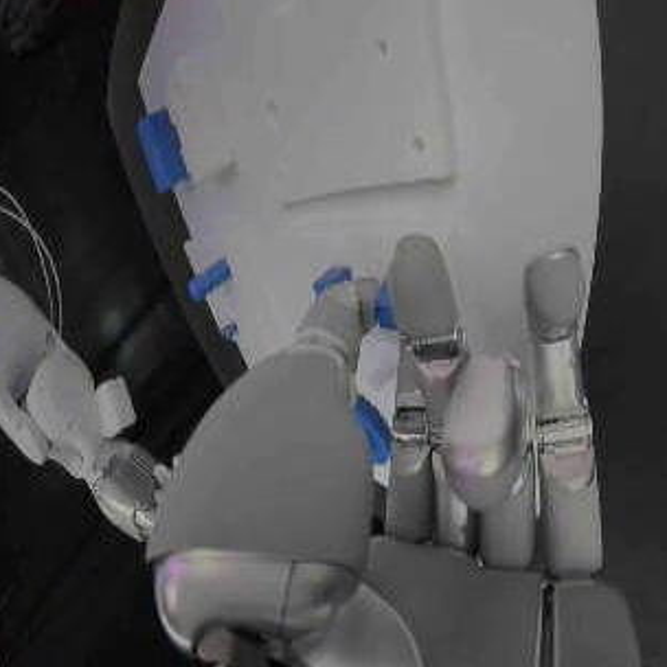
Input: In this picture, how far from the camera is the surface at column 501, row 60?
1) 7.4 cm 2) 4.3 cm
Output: 1
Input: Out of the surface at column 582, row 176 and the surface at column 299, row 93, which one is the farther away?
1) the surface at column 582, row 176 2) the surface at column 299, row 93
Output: 2
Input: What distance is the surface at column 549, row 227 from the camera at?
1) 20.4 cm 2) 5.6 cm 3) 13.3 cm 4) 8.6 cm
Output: 4
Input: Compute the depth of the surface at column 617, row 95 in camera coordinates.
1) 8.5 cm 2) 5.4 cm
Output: 2
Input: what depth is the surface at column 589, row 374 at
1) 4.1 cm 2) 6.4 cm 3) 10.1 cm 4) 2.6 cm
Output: 3
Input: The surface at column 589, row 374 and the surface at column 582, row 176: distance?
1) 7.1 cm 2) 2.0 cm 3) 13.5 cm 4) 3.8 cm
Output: 1
